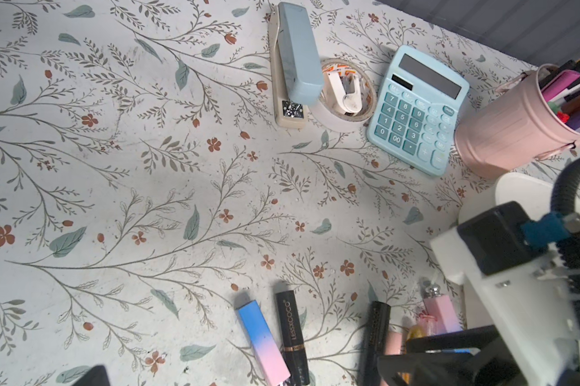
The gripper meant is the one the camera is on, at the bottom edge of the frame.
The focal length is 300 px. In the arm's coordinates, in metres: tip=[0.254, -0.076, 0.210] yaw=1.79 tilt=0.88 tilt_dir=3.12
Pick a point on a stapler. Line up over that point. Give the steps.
Stapler: at (295, 64)
Going straight down, the gripper lands at: (196, 351)
Offset right in the image ≈ 0.080 m
Offset up in the image ≈ 0.265 m
Image right, in the arm's axes = (cos(yaw), sin(yaw)) = (cos(1.79), sin(1.79)) = (-0.217, 0.976)
Image up, in the arm's axes = (-sin(yaw), cos(yaw)) = (-0.976, -0.217)
Move = offset right × image right + offset up × image up = 0.080 × (-0.217, 0.976) + 0.265 × (-0.976, -0.217) = (-0.276, 0.021) m
Target = tip + move = (0.254, -0.076) + (-0.276, 0.021) = (-0.022, -0.055) m
Distance to move = √((-0.276)² + 0.021²) = 0.277 m
Lined up before moving (within 0.02 m)? 0.277 ≥ 0.02, so no
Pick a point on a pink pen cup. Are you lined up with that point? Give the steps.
Pink pen cup: at (514, 133)
Going straight down, the gripper lands at: (196, 351)
Offset right in the image ≈ 0.363 m
Offset up in the image ≈ 0.228 m
Image right, in the arm's axes = (cos(yaw), sin(yaw)) = (cos(1.79), sin(1.79)) = (-0.217, 0.976)
Image up, in the arm's axes = (-sin(yaw), cos(yaw)) = (-0.976, -0.217)
Move = offset right × image right + offset up × image up = 0.363 × (-0.217, 0.976) + 0.228 × (-0.976, -0.217) = (-0.301, 0.305) m
Target = tip + move = (0.254, -0.076) + (-0.301, 0.305) = (-0.047, 0.229) m
Distance to move = √((-0.301)² + 0.305²) = 0.429 m
Lined up (within 0.02 m)? 0.429 ≥ 0.02, so no
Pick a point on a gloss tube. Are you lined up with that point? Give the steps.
Gloss tube: at (286, 302)
Going straight down, the gripper lands at: (196, 351)
Offset right in the image ≈ 0.080 m
Offset up in the image ≈ 0.040 m
Image right, in the arm's axes = (cos(yaw), sin(yaw)) = (cos(1.79), sin(1.79)) = (-0.217, 0.976)
Image up, in the arm's axes = (-sin(yaw), cos(yaw)) = (-0.976, -0.217)
Move = offset right × image right + offset up × image up = 0.080 × (-0.217, 0.976) + 0.040 × (-0.976, -0.217) = (-0.056, 0.069) m
Target = tip + move = (0.254, -0.076) + (-0.056, 0.069) = (0.198, -0.007) m
Distance to move = √((-0.056)² + 0.069²) = 0.089 m
Lined up (within 0.02 m)? 0.089 ≥ 0.02, so no
